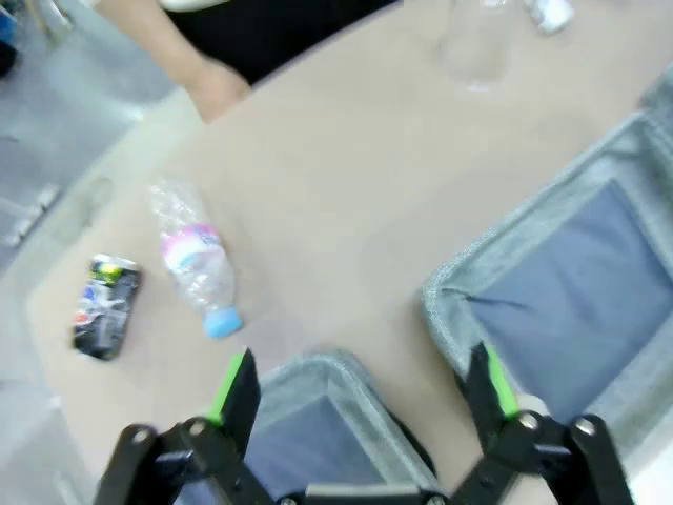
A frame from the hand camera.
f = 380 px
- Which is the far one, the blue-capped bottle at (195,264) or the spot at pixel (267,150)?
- That would be the spot at pixel (267,150).
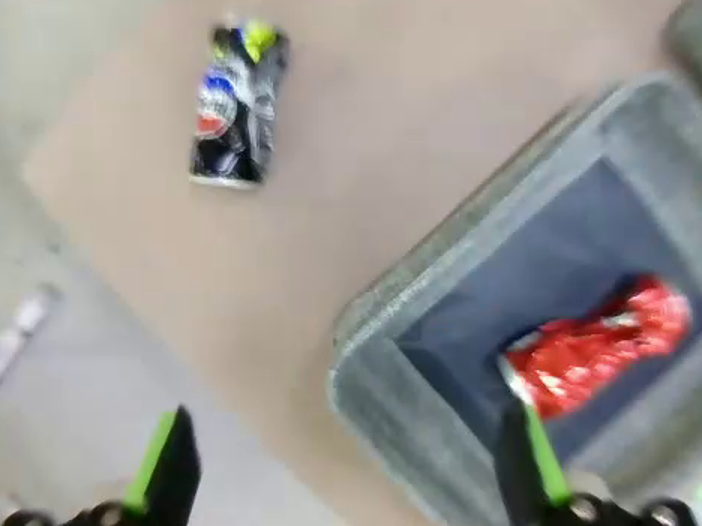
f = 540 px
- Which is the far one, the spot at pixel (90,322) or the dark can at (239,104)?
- That would be the spot at pixel (90,322).
